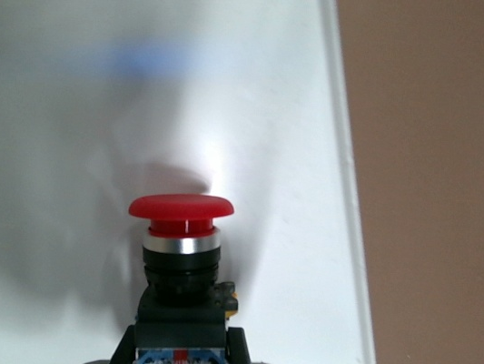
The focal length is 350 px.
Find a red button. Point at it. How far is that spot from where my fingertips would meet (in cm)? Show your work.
Where the fingertips would meet: at (188, 348), depth: about 16.4 cm
Red button: at (182, 207), depth: about 13.3 cm
Ahead = object depth - fingertip depth = 13.3 - 16.4 = -3.1 cm
Right of the fingertips: about 0.0 cm
Down from the fingertips: about -6.4 cm
Distance = sqrt(ahead^2 + right^2 + down^2) = sqrt((-3.1)^2 + 0.0^2 + (-6.4)^2) = 7.1 cm
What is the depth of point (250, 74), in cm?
16.8
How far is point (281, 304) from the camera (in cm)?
19.9
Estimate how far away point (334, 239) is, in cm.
19.3
